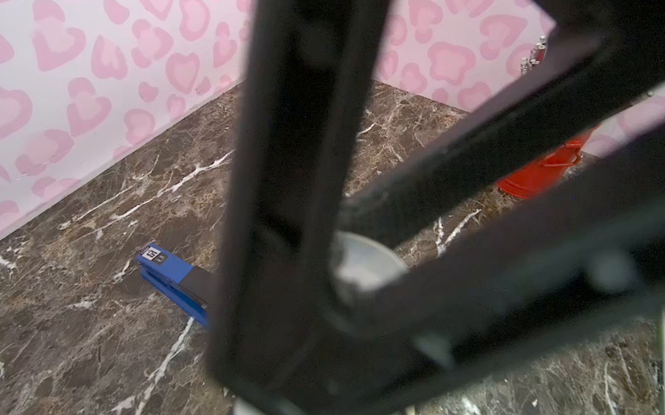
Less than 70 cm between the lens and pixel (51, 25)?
Yes
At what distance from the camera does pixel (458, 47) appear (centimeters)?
61.2 cm
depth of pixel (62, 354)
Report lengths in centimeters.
33.3 cm
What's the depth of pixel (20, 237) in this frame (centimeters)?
41.6 cm
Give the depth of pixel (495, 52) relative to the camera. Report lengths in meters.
0.587 m
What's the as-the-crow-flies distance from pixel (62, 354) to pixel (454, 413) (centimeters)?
38.7 cm
